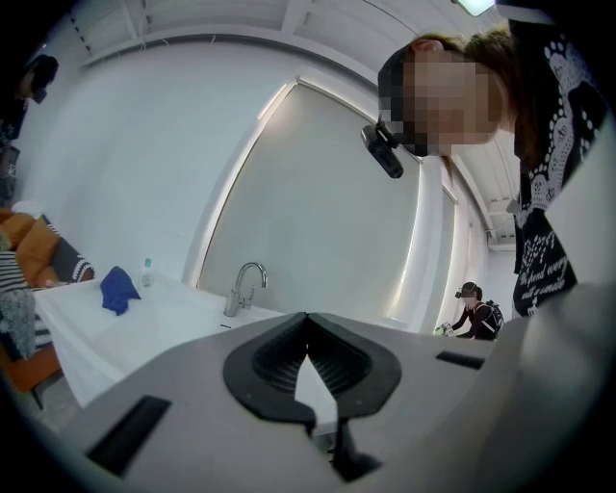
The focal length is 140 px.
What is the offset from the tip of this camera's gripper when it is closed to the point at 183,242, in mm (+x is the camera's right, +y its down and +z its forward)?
(-558, -63, 433)

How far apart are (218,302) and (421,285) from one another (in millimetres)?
1514

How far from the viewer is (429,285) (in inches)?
43.48

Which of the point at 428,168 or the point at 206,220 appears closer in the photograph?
the point at 206,220

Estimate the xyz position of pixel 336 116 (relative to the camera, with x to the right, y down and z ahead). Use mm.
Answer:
(264, -1099, 1006)

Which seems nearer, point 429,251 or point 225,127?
point 225,127

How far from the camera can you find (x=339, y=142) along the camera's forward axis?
100.0 centimetres

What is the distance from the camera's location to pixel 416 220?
1.282 metres

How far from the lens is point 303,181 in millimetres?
903

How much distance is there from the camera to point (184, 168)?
54.1cm

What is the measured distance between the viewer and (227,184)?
2.407ft

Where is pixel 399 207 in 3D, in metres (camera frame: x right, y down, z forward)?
(0.876, -0.343, 1.198)

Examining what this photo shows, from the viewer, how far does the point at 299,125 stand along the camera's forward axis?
903mm

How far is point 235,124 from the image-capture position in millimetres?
618

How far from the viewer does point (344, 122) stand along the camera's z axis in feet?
3.371

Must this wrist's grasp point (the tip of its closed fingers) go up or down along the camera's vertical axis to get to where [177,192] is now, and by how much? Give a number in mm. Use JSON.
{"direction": "up", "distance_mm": 300}

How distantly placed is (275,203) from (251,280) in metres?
0.475

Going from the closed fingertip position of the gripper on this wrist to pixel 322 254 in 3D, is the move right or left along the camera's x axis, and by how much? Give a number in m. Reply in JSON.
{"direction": "right", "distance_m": 0.104}

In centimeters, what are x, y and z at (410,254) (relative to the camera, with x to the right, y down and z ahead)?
(101.1, 10.1, 122.9)

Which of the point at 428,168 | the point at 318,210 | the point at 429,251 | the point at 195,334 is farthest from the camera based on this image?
the point at 428,168

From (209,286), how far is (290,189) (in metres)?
0.750

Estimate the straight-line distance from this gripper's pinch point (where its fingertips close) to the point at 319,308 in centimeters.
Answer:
90.7

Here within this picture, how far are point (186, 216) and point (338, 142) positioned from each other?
1.135 meters

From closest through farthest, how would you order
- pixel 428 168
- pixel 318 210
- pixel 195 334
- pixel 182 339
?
pixel 182 339, pixel 195 334, pixel 318 210, pixel 428 168

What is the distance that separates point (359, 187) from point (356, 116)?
0.771 metres

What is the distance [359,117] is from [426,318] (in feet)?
7.653

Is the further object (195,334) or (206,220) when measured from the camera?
(206,220)
